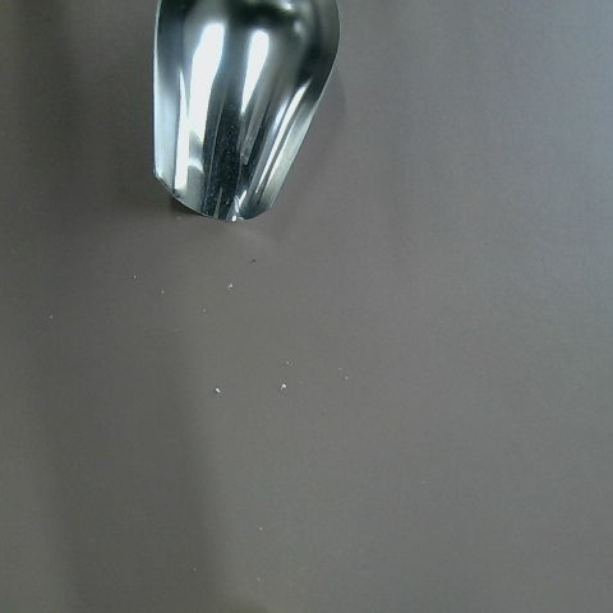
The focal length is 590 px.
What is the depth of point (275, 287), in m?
0.352
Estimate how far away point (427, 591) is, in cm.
36.1
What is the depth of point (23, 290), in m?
0.347
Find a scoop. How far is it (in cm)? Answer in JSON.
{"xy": [239, 104], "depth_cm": 32.5}
